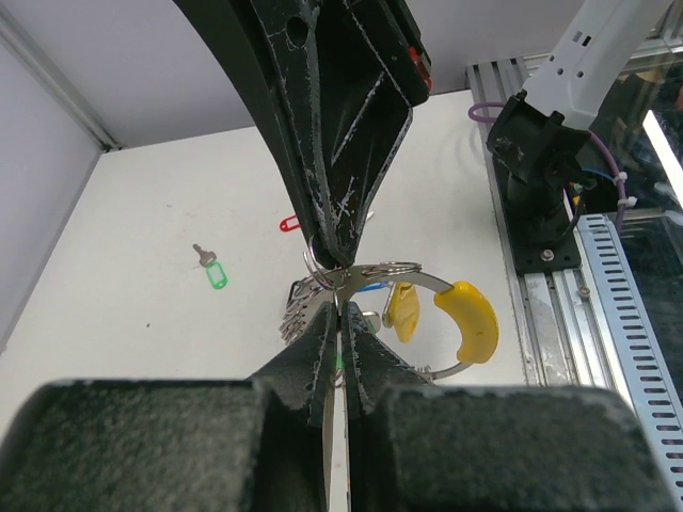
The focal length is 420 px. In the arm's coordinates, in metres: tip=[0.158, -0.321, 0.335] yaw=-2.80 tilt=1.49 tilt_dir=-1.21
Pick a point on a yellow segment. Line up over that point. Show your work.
Yellow segment: at (463, 303)
Going straight down, the gripper lands at: (424, 461)
Offset right in the picture ≈ 0.043 m
Offset up in the picture ≈ 0.017 m
Picture right, in the arm's axes = (cos(yaw), sin(yaw)) = (cos(-2.80), sin(-2.80)) = (-0.942, -0.335)
Picture up, in the arm's axes = (-sin(yaw), cos(yaw)) = (0.335, -0.942)
Move = offset right × picture right + offset up × picture up = 0.043 × (-0.942, -0.335) + 0.017 × (0.335, -0.942) = (-0.035, -0.030) m
Goal = tip + move = (0.158, -0.321) + (-0.035, -0.030) = (0.123, -0.351) m
Length of the move = √((-0.035)² + (-0.030)²) = 0.046 m
Lined up to begin with (within 0.02 m)? 0.046 ≥ 0.02, so no
